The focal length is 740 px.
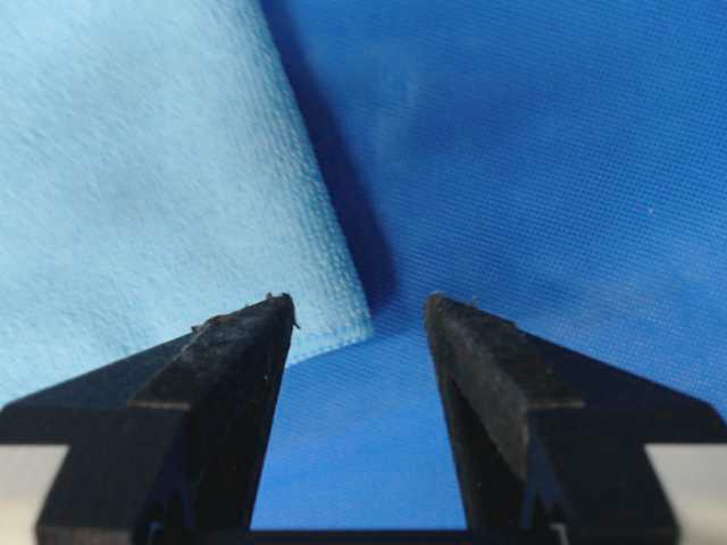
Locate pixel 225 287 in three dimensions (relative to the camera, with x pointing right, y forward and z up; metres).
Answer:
(-0.037, 0.202, -0.001)

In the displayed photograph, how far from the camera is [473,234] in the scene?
0.657 ft

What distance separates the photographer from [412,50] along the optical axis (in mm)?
196

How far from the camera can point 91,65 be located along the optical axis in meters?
0.20

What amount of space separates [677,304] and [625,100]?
55 mm

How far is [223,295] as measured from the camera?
0.20 m

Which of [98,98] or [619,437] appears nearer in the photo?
[619,437]

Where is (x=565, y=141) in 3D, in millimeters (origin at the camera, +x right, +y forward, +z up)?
(55, 195, 38)

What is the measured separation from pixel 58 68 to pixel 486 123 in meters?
0.12

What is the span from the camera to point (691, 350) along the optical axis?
0.637 ft

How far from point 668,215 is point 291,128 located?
10.2cm

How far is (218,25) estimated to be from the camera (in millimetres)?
196

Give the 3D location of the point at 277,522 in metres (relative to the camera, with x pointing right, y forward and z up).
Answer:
(-0.024, 0.215, -0.070)

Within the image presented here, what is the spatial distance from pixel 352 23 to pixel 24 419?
14.6 cm

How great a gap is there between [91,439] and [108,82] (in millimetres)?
145

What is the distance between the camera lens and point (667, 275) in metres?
0.19

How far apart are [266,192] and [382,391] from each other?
2.50 inches

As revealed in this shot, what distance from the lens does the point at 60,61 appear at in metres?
0.20

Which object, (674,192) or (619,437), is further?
(674,192)

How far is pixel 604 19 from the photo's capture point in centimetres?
19.0
